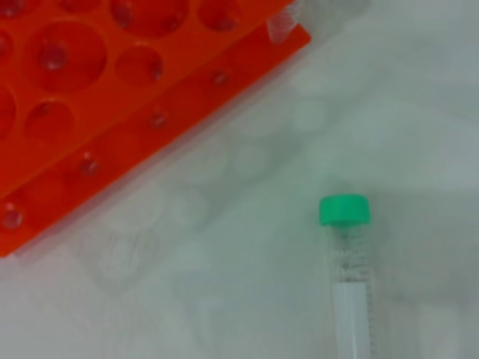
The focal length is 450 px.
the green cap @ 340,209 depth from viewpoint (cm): 18
